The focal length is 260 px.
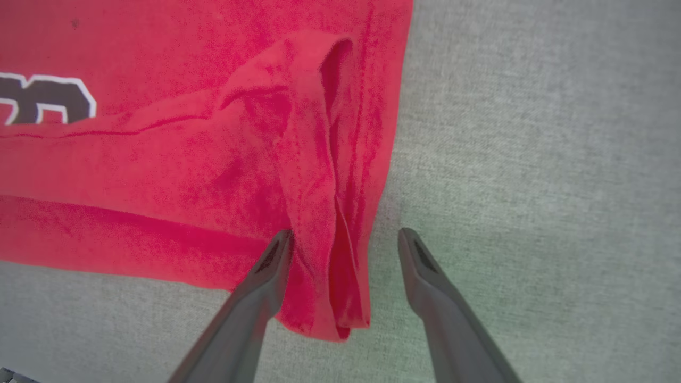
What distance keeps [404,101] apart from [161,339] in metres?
0.166

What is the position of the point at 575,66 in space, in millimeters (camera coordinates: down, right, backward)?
(-50, 96, -102)

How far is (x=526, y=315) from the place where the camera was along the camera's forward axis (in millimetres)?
108

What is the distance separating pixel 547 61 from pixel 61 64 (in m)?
0.220

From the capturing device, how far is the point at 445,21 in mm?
105

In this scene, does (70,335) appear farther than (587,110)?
Yes

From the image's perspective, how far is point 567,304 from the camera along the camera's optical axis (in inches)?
4.17

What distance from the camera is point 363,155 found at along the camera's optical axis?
108 millimetres

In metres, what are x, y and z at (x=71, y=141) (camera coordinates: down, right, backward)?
(-0.022, -0.122, -0.114)

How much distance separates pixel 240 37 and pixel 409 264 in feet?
0.375

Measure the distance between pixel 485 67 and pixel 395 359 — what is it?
0.131m

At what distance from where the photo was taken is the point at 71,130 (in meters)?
0.118

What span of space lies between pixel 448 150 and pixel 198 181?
4.06 inches

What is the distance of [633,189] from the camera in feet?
0.331

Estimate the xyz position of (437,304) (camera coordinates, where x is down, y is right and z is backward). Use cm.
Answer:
(3.1, 2.7, -7.1)

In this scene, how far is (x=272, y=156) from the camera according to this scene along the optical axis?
102 millimetres

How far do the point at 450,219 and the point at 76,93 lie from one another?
182 mm

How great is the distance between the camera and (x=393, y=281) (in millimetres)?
114

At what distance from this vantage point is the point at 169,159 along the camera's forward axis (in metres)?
0.107
